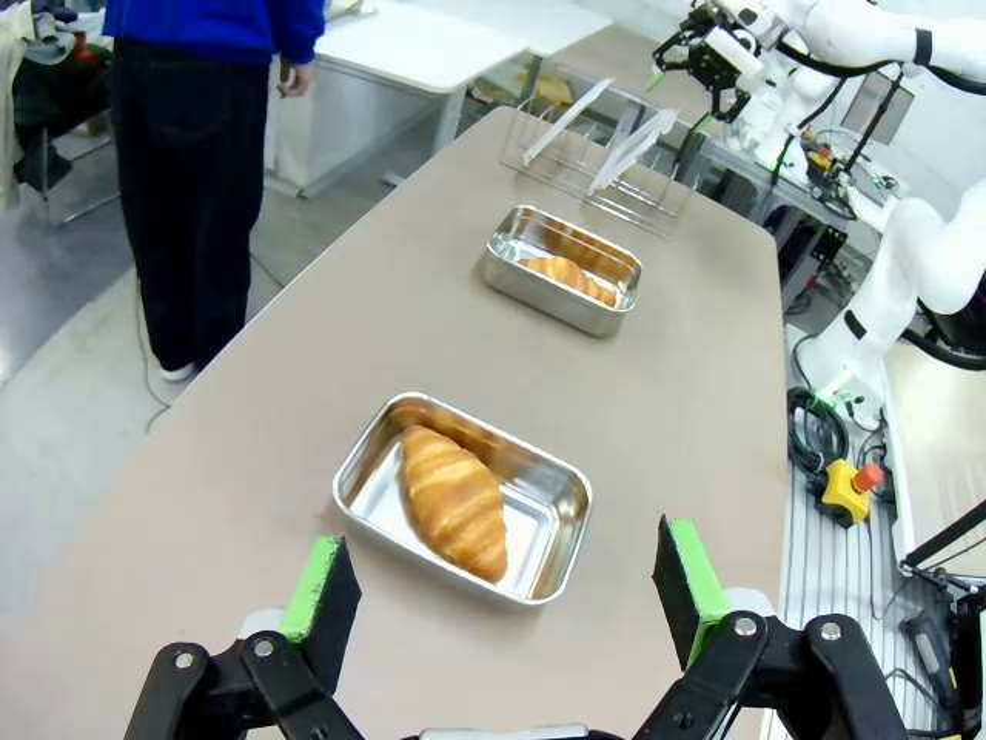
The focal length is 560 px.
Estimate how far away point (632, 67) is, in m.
1.867
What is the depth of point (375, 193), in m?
2.285
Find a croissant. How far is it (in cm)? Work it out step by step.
Location: (453, 492)
Endpoints: (411, 513), (500, 493)
Size in pixels = √((500 − 411)² + (513 − 493)²) = 91 px
Real size ≈ 7.2 cm
Depth = focal length × real size ÷ size in pixels = 560 × 7.2 ÷ 91 = 44.3 cm
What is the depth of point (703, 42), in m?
0.606
